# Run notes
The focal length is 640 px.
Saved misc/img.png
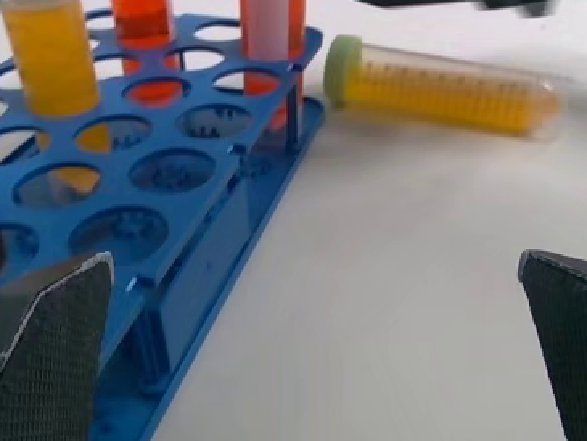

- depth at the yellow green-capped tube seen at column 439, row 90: 12.4 inches
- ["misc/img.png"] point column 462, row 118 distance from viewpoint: 12.4 inches
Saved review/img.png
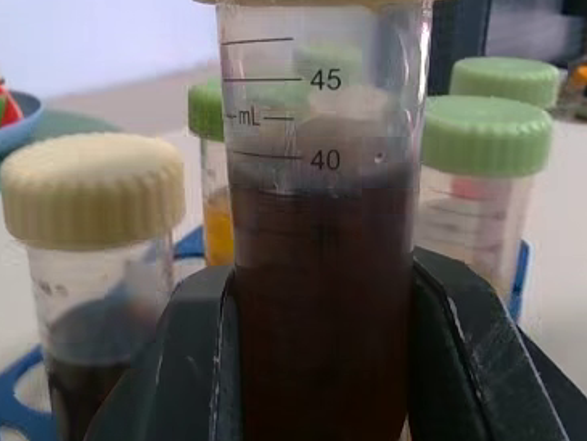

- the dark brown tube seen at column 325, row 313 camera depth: 3.1 inches
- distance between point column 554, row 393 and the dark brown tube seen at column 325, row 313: 1.1 inches
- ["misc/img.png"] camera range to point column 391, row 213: 10.3 inches
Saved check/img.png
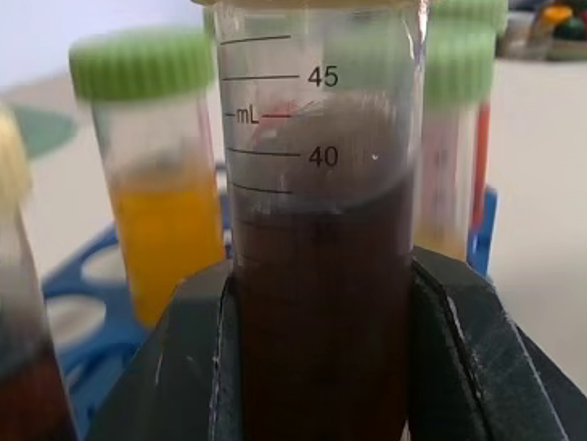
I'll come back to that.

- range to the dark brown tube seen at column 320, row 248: 3.0 inches
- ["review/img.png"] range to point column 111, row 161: 4.7 inches
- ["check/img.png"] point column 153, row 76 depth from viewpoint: 5.6 inches
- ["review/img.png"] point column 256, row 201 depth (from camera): 3.1 inches
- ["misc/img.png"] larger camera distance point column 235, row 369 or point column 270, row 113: Point column 270, row 113
